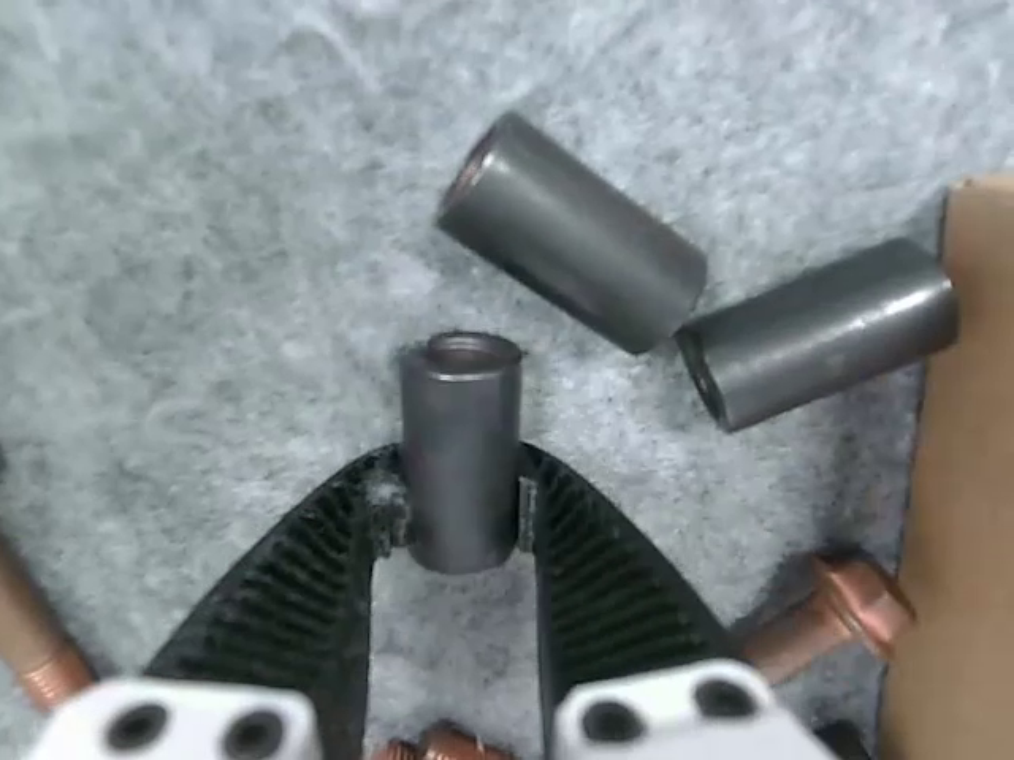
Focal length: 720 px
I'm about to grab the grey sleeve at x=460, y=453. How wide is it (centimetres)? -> roughly 1.9 cm
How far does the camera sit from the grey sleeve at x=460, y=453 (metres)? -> About 0.113 m from the camera.
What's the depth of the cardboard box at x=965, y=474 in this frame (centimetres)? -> About 13.0 cm.
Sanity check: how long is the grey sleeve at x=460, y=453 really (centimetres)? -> About 4.1 cm.
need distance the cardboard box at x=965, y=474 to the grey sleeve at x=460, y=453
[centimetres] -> About 9.2 cm apart.
